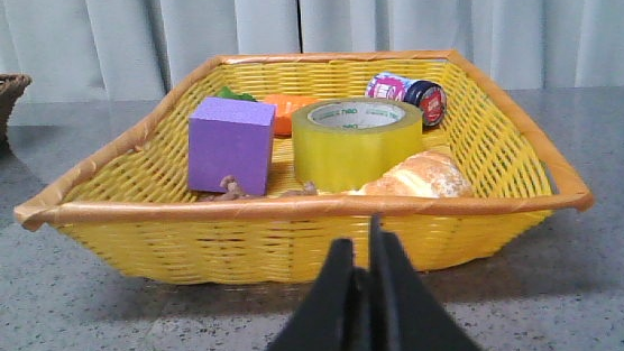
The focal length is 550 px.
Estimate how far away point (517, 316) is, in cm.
28.7
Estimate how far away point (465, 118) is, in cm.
50.5
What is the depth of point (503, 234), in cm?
29.6
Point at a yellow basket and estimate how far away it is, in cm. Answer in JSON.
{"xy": [135, 191], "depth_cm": 37.0}
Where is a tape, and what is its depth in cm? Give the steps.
Position in the image: (356, 140)
Endpoints: (294, 149), (422, 139)
Size in pixels = √((422 - 294)² + (149 - 139)²) = 128 px
Actual size ≈ 10.3 cm
Distance = focal length × actual size / size in pixels = 550 × 10.3 / 128 = 44.3 cm
